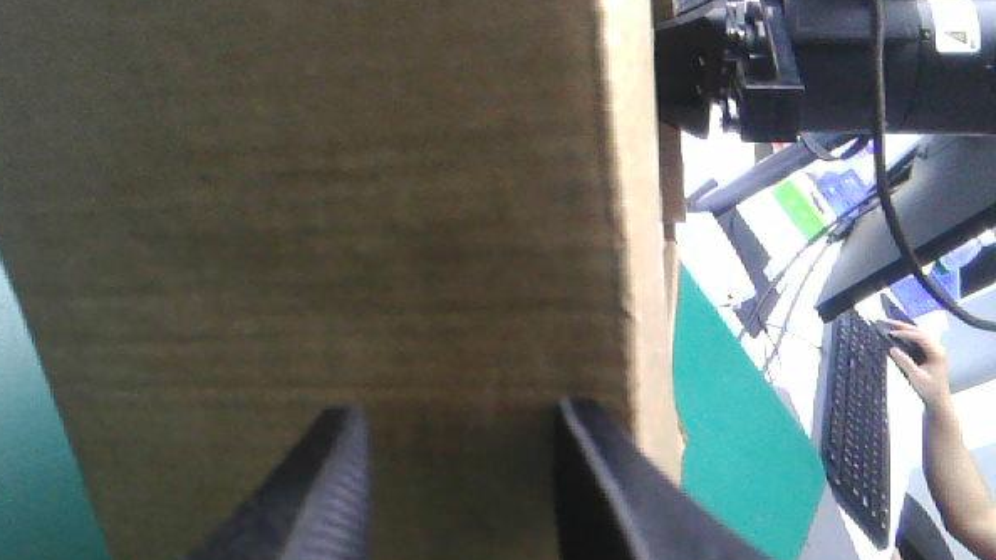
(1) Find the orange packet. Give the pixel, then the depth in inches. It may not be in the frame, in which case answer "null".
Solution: null
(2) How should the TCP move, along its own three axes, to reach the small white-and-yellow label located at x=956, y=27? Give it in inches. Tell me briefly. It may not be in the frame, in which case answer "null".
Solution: The fingertips need to go 8.2 inches right, 1.3 inches up and 9.9 inches forward.
